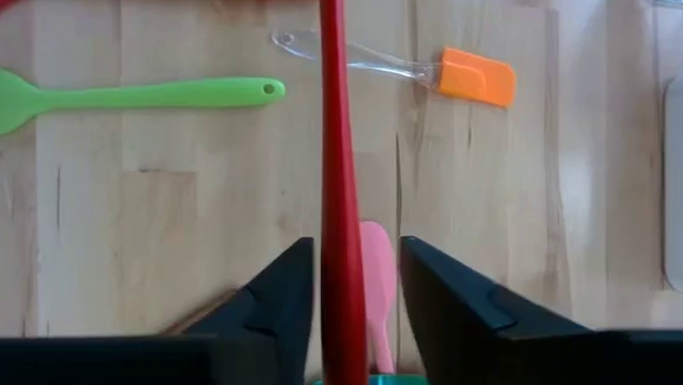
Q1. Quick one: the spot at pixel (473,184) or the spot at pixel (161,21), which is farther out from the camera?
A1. The spot at pixel (473,184)

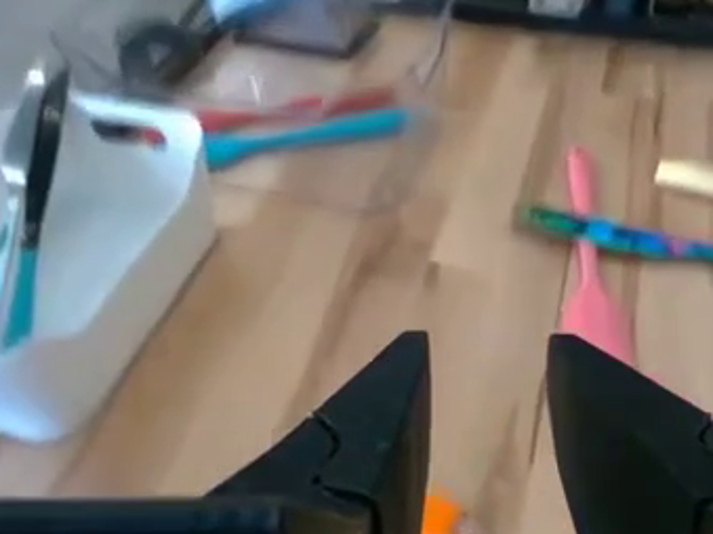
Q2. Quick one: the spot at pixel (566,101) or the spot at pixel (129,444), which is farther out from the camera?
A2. The spot at pixel (566,101)

